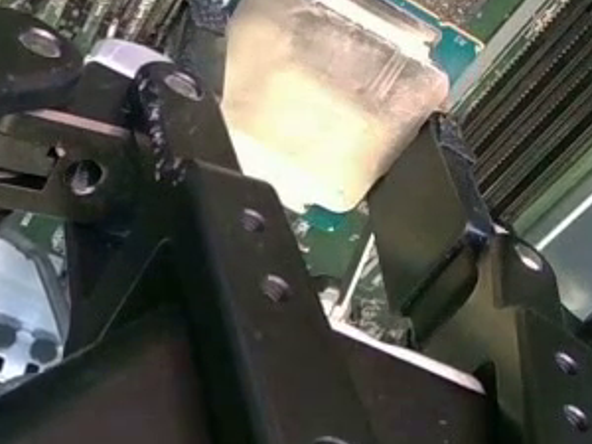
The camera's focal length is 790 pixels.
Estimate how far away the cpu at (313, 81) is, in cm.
15.2
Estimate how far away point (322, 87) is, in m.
0.14
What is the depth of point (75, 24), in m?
0.21
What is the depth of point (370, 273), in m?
0.27
